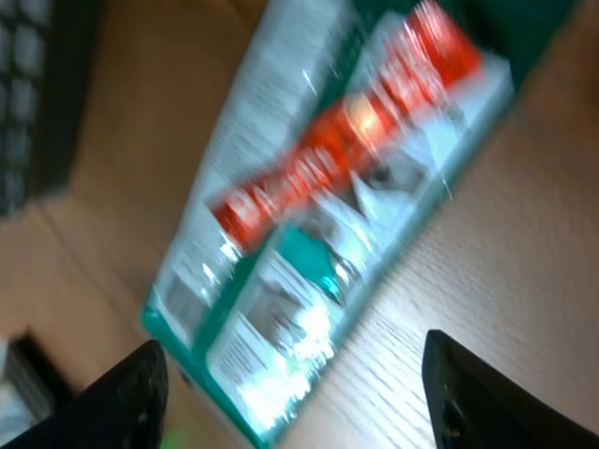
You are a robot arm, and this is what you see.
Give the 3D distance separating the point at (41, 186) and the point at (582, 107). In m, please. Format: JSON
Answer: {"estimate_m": 0.384}
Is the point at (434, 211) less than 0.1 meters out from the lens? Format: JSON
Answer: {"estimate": false}
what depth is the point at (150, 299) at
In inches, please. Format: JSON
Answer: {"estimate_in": 11.8}
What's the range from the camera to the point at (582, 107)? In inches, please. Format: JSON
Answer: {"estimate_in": 6.4}
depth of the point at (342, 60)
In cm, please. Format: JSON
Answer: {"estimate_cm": 20.0}
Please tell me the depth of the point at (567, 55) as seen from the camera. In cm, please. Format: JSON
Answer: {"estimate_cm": 16.2}
